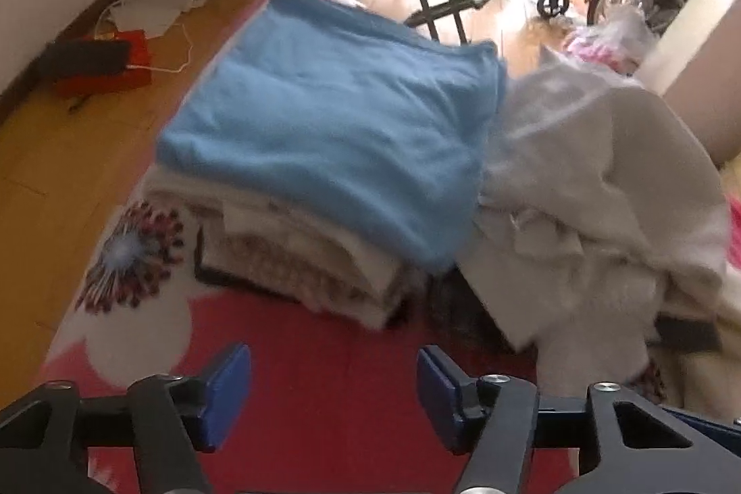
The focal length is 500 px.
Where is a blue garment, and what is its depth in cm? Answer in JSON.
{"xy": [329, 107], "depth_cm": 36.5}
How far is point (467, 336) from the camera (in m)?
0.442
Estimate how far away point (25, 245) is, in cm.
89.2
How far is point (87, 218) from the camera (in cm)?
95.5
